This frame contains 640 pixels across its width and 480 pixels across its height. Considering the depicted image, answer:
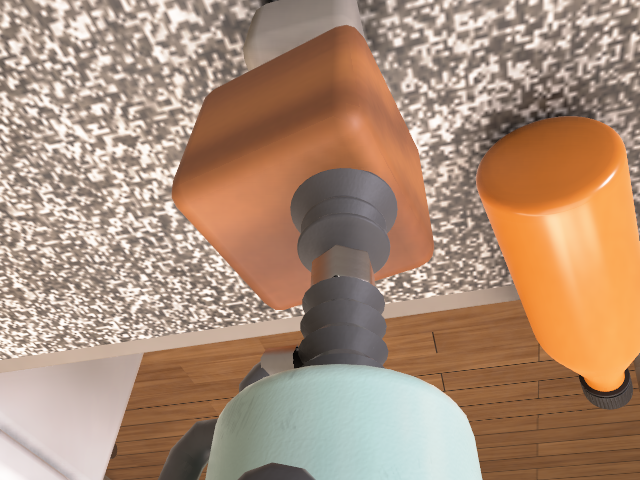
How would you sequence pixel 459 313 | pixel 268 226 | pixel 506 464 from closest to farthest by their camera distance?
pixel 268 226
pixel 459 313
pixel 506 464

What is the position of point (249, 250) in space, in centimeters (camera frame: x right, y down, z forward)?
(-1.8, 0.3, 13.5)

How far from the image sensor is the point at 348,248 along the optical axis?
0.11 m

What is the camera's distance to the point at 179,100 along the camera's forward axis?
255mm

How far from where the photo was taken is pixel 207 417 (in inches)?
90.53

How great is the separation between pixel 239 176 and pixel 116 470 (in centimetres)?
301.4

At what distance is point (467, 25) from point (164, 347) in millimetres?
298

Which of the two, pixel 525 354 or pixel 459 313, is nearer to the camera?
pixel 459 313

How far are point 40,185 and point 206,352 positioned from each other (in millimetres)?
1749

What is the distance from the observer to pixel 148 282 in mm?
347

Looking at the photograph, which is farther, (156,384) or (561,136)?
(156,384)

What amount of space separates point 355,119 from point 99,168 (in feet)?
0.70

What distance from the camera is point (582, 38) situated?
0.23 metres

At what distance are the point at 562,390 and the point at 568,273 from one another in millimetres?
2079

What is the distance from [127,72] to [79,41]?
23 mm

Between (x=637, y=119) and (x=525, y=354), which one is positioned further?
(x=525, y=354)

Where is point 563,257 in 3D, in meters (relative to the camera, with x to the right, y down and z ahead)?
(0.106, 0.008, 0.234)

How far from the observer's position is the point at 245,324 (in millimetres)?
374

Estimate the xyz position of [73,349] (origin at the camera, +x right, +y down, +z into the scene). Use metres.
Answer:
(-0.185, 0.082, 0.402)

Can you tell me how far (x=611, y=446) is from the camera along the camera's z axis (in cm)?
236.3

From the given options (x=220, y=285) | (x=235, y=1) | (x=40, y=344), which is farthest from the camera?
(x=40, y=344)

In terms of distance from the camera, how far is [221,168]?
0.397ft

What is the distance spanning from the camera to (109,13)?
228 mm
